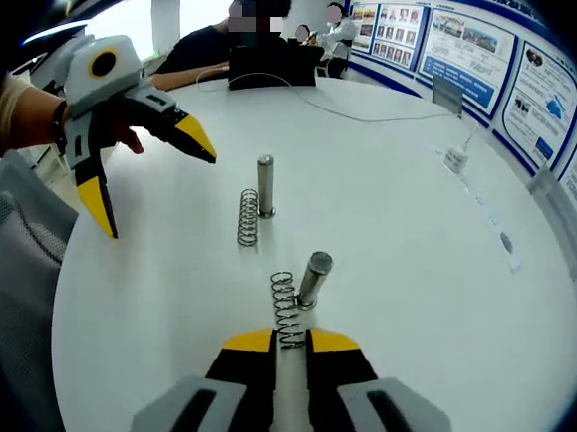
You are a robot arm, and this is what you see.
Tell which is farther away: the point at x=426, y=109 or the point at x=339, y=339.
the point at x=426, y=109
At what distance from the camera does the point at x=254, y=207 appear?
187 mm
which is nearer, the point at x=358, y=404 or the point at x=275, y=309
the point at x=358, y=404
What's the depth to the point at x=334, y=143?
276 mm
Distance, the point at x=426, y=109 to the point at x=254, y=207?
721 mm
